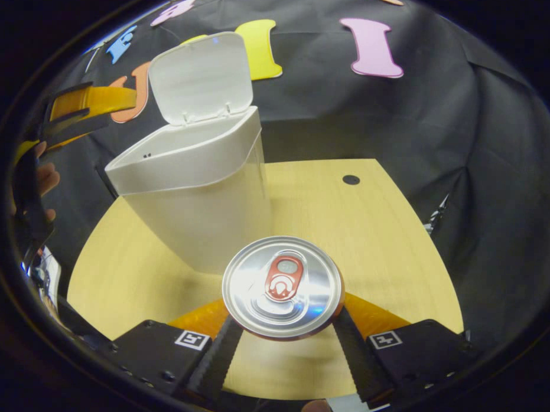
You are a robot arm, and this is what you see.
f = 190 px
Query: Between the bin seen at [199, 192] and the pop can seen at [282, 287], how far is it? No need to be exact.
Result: Approx. 14 cm
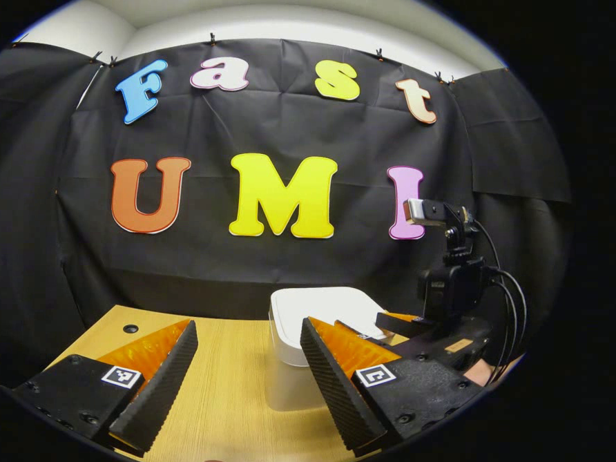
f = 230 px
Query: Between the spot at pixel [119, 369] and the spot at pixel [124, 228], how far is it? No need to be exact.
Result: Approx. 69 cm
